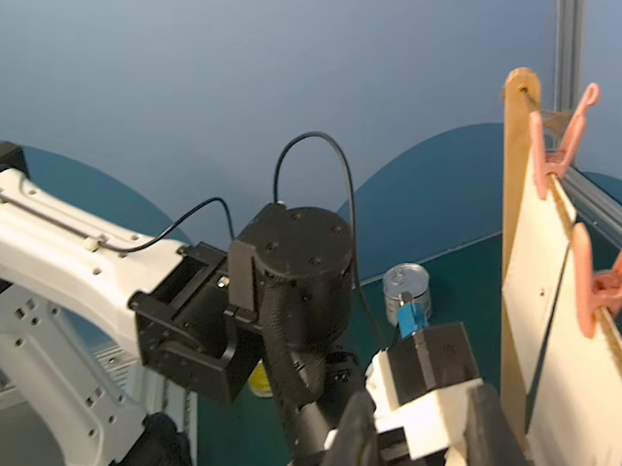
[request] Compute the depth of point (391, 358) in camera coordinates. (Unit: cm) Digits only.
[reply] 24.6
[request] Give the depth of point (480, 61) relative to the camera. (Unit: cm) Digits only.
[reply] 77.4
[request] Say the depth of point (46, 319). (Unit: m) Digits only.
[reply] 0.505
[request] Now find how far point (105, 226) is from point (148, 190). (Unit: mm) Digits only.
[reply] 385
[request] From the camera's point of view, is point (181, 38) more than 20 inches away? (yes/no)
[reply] yes
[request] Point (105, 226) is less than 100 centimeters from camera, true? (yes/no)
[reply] yes
